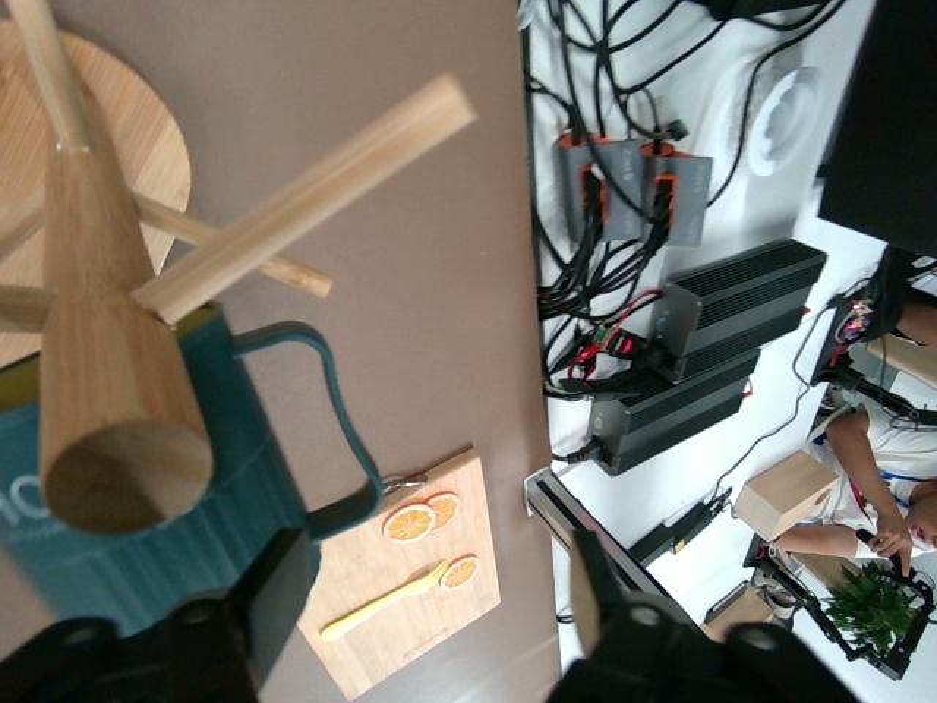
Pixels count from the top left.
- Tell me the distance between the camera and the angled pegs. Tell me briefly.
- Depth: 106 millimeters.
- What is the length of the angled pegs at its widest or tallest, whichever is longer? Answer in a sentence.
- I make the angled pegs about 76 millimeters.
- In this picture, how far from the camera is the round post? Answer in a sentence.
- It's about 93 millimeters away.
